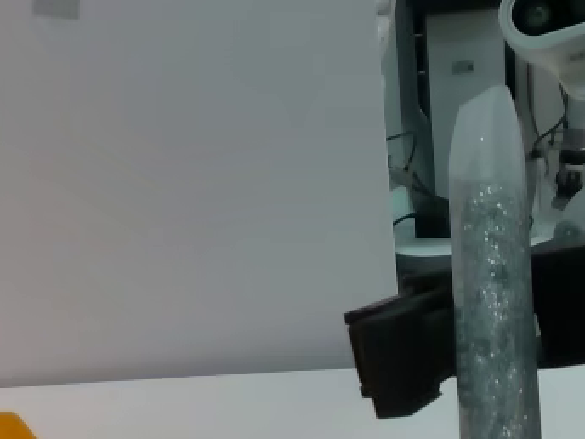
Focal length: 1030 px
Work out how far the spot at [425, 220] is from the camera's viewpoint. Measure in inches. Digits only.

100.3

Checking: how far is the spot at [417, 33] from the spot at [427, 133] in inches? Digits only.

9.5

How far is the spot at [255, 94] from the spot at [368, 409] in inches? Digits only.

8.4

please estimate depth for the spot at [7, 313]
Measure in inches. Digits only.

28.5

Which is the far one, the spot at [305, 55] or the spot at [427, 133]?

spot at [427, 133]

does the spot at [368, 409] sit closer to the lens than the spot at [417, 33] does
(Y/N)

Y

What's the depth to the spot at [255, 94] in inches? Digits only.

26.5

